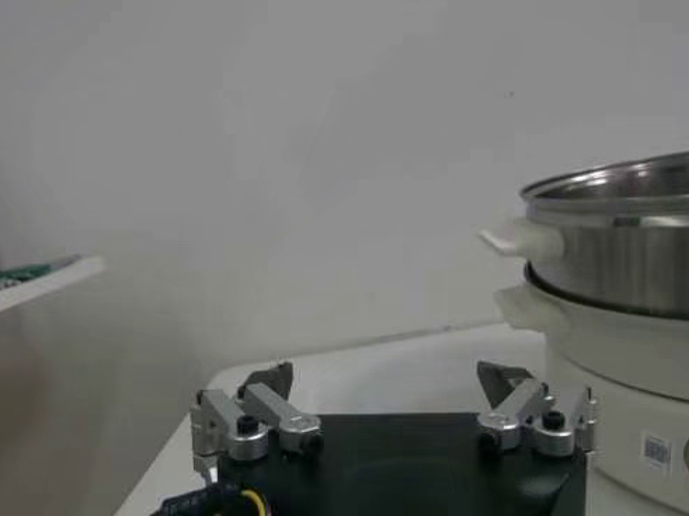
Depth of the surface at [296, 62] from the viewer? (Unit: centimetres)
63.7 centimetres
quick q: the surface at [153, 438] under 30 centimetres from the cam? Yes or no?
No
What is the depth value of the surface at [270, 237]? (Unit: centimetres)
68.7 centimetres
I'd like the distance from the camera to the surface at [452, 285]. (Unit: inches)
26.9 inches
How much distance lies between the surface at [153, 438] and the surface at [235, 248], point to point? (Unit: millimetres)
348 millimetres
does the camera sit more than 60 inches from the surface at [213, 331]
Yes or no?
No
